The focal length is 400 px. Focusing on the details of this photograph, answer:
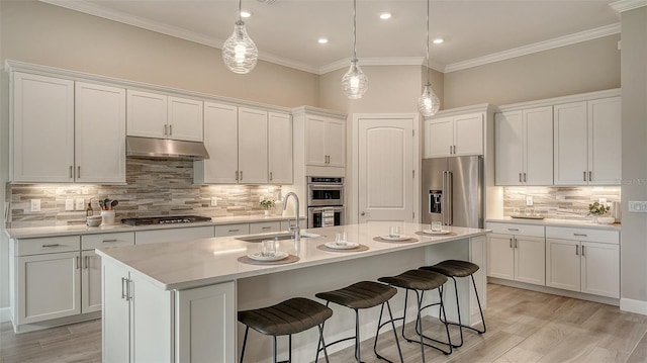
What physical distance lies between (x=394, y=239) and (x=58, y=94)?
331 cm

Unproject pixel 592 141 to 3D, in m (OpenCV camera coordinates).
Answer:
(3.09, -0.46, 4.61)

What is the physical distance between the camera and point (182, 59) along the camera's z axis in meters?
4.92

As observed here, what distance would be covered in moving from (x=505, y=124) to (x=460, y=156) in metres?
0.70

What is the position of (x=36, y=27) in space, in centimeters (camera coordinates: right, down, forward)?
(-277, -149, 389)

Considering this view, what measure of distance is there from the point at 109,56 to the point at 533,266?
541 cm

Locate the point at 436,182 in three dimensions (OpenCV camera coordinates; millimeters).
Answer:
(1563, 14, 5574)

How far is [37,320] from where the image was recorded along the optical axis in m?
3.45

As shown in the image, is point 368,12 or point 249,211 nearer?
point 368,12

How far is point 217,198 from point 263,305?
112 inches

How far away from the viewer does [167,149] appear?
428 cm

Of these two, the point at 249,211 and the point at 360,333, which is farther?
the point at 249,211

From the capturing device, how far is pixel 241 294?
2.43 meters

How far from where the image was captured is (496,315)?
3939 mm

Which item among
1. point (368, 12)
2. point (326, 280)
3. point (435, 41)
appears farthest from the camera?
point (435, 41)

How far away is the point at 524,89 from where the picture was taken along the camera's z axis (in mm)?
5508

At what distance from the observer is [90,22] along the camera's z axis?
4207 mm

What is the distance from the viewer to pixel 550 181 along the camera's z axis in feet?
16.3

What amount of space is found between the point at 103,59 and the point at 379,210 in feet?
12.7

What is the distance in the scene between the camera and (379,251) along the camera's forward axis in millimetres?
2648

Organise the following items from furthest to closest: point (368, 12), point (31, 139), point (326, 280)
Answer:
point (368, 12), point (31, 139), point (326, 280)

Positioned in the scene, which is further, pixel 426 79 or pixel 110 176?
pixel 426 79

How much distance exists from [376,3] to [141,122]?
2.75 m
